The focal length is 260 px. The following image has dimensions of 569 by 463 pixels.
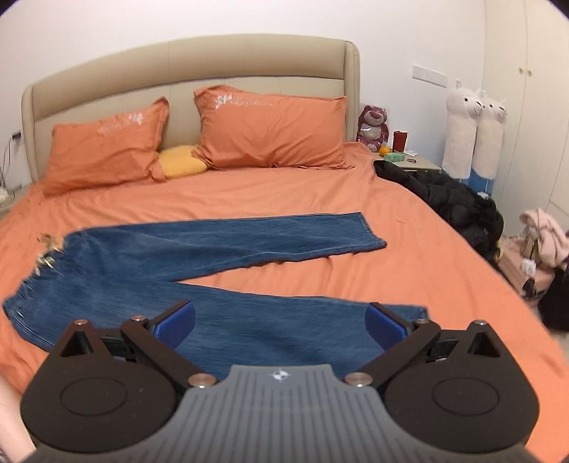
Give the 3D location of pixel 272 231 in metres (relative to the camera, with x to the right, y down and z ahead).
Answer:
(-0.030, -0.021, 0.673)

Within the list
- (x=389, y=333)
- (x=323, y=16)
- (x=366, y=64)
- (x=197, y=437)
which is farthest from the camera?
(x=366, y=64)

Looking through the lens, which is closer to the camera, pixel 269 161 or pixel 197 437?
pixel 197 437

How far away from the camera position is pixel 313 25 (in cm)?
110.3

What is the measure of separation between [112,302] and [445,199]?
1.289m

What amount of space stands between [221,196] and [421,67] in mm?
1600

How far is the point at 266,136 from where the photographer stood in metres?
1.035

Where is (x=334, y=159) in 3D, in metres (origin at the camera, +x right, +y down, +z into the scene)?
(0.218, -0.356, 1.118)

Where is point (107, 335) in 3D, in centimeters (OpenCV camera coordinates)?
(-6.4, 3.4, 7.5)

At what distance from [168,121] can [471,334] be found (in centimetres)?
132.6

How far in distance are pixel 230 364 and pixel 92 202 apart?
2.768 feet

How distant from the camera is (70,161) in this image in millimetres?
845

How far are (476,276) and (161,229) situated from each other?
2.751ft

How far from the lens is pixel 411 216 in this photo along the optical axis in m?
0.776

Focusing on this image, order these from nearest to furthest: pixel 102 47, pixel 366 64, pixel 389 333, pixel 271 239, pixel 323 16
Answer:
1. pixel 389 333
2. pixel 271 239
3. pixel 102 47
4. pixel 323 16
5. pixel 366 64

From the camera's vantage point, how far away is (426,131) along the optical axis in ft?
5.207

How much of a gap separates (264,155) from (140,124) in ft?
1.837

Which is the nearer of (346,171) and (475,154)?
(346,171)

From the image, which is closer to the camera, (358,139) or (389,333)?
(389,333)

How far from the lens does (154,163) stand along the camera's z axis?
3.200 ft

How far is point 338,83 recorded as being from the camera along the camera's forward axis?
1243 millimetres

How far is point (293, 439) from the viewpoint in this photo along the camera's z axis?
38mm

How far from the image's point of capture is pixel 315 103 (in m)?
1.116
